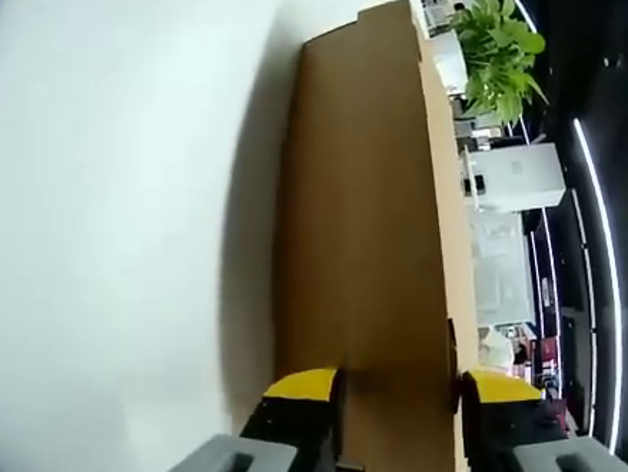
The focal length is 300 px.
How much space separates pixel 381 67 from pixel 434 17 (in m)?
4.50

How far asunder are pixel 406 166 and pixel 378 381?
9.4cm

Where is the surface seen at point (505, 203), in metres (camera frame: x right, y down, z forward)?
(3.181, -0.561, 4.307)

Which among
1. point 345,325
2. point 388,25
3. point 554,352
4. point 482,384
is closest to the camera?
point 482,384

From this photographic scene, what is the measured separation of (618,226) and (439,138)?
4.21m

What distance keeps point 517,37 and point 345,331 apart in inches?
29.18

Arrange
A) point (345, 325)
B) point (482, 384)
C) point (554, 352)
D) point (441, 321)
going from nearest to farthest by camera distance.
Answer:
point (482, 384)
point (441, 321)
point (345, 325)
point (554, 352)

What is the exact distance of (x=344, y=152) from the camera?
155 mm

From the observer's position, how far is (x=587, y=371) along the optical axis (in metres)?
3.32

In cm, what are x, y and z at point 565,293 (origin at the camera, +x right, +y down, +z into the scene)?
(451.4, 110.9, 402.2)

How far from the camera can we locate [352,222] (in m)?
0.14

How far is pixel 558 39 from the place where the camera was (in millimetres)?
2606

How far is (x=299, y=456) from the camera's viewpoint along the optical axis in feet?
0.20

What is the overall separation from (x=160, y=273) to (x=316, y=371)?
75 millimetres

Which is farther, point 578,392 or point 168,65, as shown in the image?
point 578,392

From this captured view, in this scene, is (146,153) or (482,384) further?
(146,153)

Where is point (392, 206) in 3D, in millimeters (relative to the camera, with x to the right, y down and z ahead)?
(34, -13, 127)

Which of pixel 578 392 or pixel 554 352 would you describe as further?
pixel 578 392

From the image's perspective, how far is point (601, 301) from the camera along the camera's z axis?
3020 mm

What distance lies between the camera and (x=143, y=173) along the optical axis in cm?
11.3

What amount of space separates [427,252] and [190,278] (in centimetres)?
10.3

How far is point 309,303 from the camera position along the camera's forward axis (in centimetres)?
14.5

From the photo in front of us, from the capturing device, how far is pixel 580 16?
1.86 m
